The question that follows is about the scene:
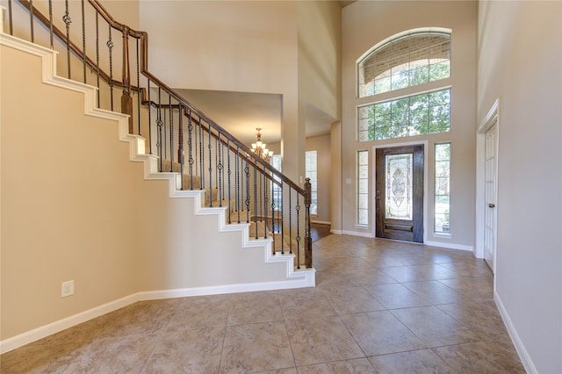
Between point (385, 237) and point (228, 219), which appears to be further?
point (385, 237)

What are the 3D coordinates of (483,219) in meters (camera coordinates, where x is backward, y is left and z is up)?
(-3.62, -3.24, -0.51)

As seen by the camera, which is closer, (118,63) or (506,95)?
(506,95)

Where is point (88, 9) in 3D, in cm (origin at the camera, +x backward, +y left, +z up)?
(-292, 249, 230)

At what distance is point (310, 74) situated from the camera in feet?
13.9

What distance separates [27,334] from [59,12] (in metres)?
3.45

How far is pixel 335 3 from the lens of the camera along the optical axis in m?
5.16

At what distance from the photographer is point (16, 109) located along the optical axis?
1.66 metres

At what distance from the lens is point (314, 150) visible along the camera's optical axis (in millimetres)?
7195

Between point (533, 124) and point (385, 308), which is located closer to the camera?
point (533, 124)

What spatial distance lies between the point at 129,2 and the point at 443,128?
219 inches

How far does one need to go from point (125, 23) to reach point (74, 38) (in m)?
0.72

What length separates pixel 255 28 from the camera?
369cm

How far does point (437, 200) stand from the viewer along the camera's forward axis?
14.2 feet

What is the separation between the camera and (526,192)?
5.20 ft

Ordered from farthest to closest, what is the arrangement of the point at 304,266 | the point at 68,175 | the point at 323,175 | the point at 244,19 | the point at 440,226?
the point at 323,175
the point at 440,226
the point at 244,19
the point at 304,266
the point at 68,175

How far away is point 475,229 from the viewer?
3.79 m

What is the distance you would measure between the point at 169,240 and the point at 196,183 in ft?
3.14

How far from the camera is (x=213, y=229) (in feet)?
8.11

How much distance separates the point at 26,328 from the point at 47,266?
0.45m

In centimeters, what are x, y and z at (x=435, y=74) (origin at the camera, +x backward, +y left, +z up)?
(-434, -296, 217)

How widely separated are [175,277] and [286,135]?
2659 millimetres

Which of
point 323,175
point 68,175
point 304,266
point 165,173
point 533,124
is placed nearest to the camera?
point 533,124
